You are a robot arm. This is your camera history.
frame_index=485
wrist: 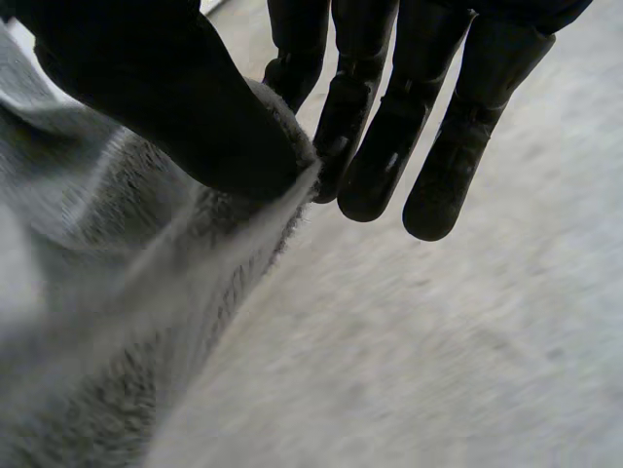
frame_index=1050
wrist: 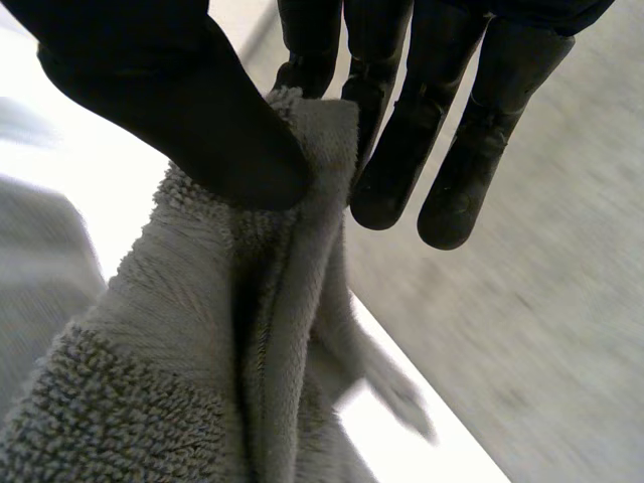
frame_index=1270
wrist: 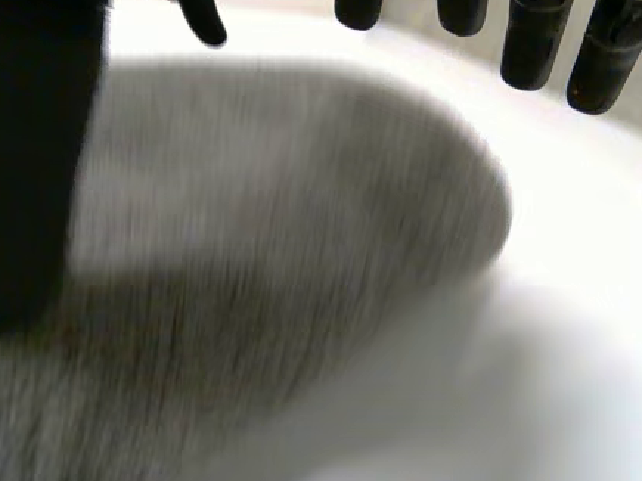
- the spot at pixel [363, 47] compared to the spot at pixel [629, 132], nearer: The spot at pixel [629, 132].
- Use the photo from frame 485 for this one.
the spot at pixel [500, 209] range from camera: 57.9 centimeters.
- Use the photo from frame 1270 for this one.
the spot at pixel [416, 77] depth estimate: 65.2 centimeters.
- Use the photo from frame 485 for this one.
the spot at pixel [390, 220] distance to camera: 60.5 centimeters.
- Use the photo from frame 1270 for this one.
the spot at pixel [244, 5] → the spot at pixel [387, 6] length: 22.3 centimeters.
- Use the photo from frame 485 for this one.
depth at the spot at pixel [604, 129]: 59.7 centimeters.
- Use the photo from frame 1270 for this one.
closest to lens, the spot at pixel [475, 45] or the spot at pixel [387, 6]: The spot at pixel [475, 45].
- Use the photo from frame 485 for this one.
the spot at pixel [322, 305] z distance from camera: 56.7 centimeters.
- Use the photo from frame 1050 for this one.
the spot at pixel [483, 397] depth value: 50.9 centimeters.
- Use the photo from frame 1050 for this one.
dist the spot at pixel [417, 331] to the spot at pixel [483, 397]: 11.8 centimeters.
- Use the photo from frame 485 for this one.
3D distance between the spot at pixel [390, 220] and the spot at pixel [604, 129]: 36.5 centimeters.
